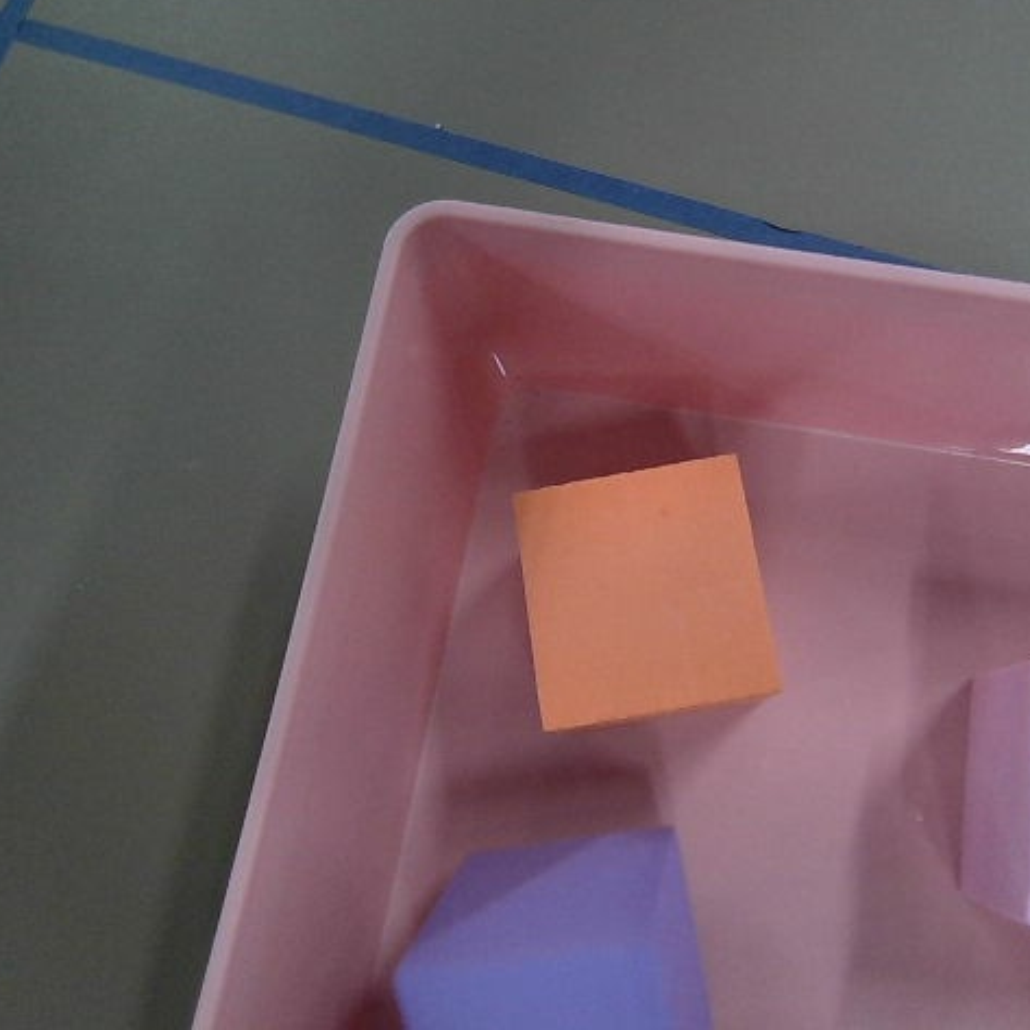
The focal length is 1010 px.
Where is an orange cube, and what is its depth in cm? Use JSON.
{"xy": [639, 560], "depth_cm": 26.6}
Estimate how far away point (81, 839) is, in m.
0.320
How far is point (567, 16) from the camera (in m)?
0.372
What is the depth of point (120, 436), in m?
0.348
